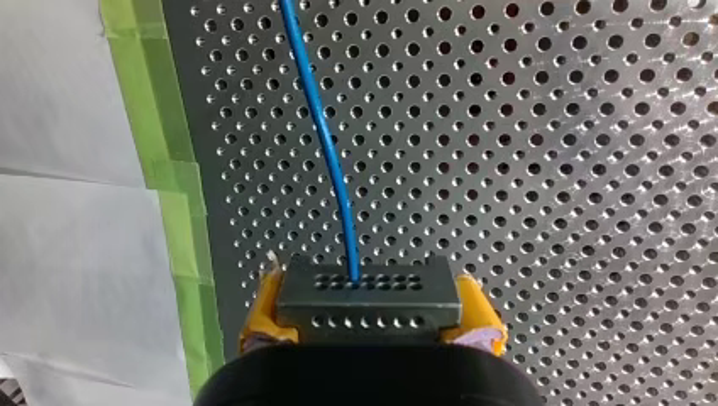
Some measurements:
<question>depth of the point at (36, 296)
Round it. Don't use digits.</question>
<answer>Fifty-three centimetres.</answer>
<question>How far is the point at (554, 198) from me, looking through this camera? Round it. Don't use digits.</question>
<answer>Thirty-five centimetres.</answer>
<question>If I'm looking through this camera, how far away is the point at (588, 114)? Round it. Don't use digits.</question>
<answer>Thirty-two centimetres.</answer>
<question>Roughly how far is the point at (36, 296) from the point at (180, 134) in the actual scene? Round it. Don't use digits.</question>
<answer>Twenty-eight centimetres.</answer>
